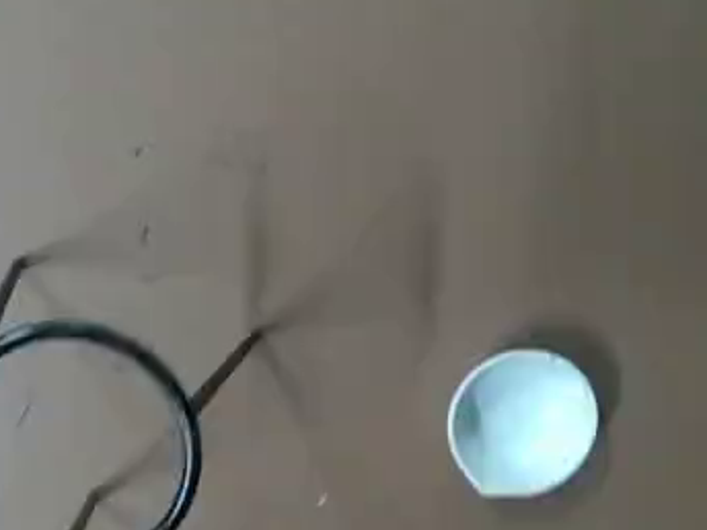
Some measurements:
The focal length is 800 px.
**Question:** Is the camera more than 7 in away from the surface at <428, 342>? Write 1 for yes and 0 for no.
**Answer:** 1

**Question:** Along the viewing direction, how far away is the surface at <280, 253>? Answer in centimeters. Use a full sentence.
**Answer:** The camera sees the surface at <280, 253> at a depth of 35.5 cm.

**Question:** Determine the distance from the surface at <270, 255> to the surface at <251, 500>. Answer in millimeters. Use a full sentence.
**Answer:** The distance from the surface at <270, 255> to the surface at <251, 500> is 115 mm.

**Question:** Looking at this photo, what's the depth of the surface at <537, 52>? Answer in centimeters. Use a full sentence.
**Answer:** From the viewpoint of this photo, the surface at <537, 52> is 36.5 cm away.

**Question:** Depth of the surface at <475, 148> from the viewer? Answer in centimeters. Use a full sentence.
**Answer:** The z-distance from the camera to the surface at <475, 148> is 36.5 cm.

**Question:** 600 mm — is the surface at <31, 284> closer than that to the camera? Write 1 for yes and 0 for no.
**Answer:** 1

